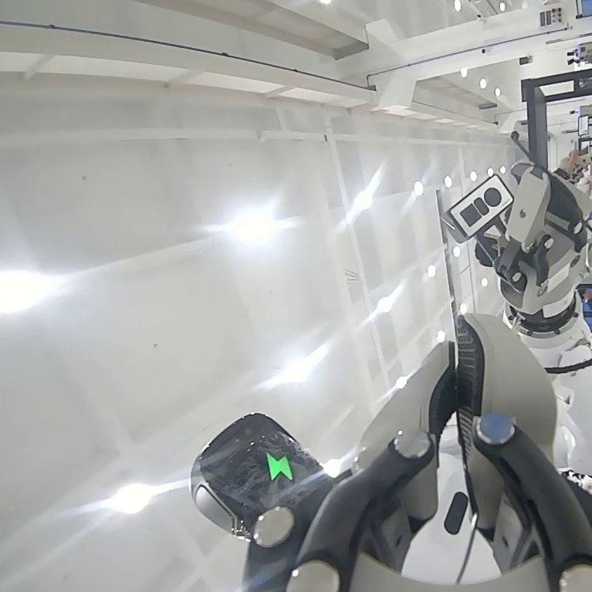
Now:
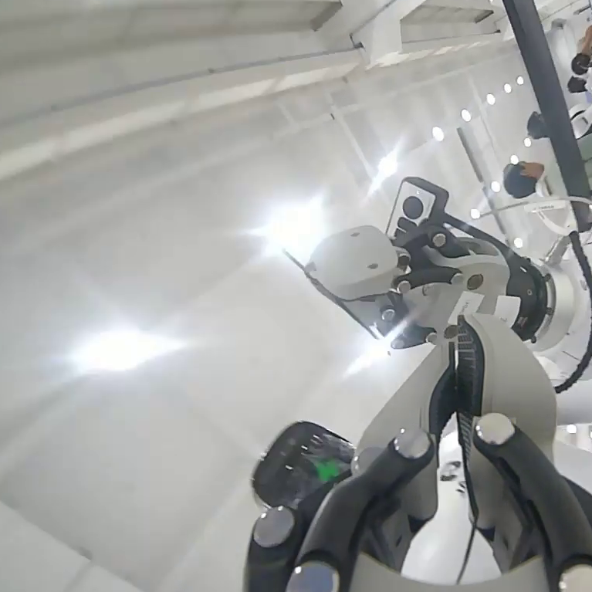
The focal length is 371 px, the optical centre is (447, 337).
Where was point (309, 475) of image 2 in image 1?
[261, 468]
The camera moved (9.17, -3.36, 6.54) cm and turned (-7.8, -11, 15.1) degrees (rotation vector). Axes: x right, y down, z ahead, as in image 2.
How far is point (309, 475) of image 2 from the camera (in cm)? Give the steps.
Match in image 1: (261, 468)
Lens distortion: too large to triangulate
Depth by eye ≈ 57.9 cm
